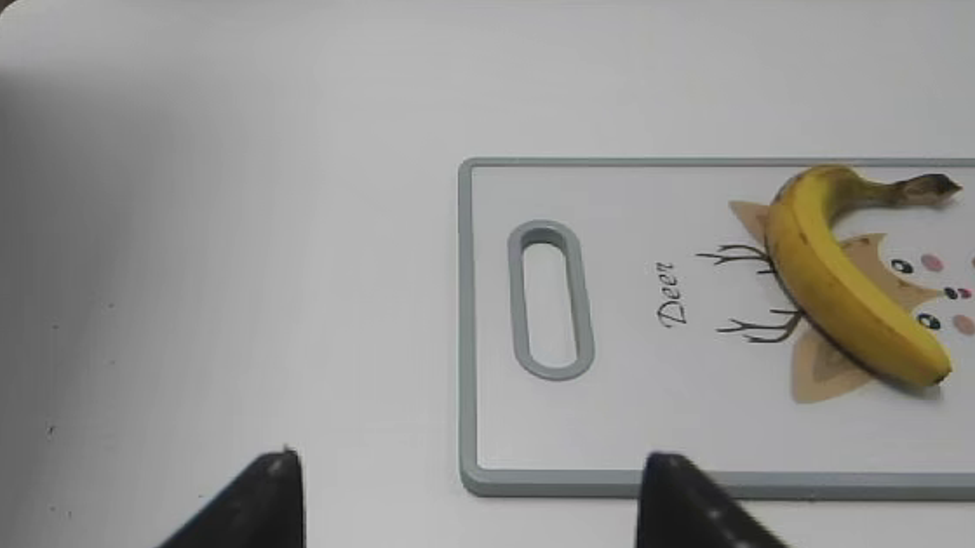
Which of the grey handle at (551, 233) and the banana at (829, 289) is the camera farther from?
The grey handle is deeper.
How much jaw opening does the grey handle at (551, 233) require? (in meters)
Somewhere near 0.042m.
